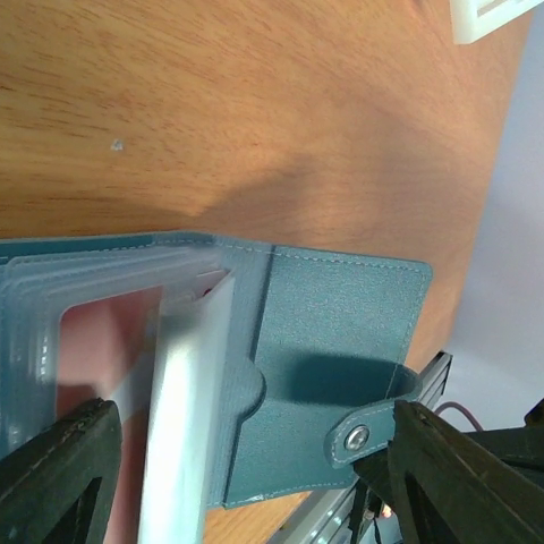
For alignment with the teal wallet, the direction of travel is right.
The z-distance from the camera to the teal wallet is 14.7 cm.
